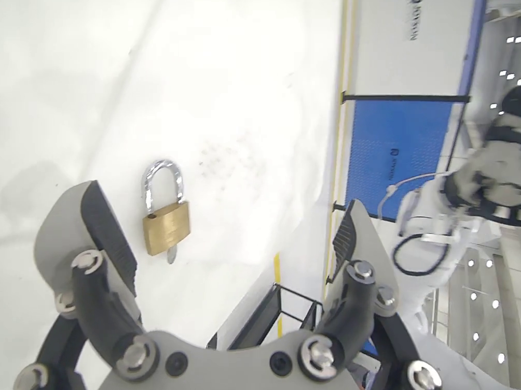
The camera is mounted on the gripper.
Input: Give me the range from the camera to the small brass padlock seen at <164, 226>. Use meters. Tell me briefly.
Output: The small brass padlock seen at <164, 226> lies at roughly 0.209 m from the camera.
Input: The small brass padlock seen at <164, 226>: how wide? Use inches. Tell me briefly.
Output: Edge to edge, the small brass padlock seen at <164, 226> spans 1.5 in.
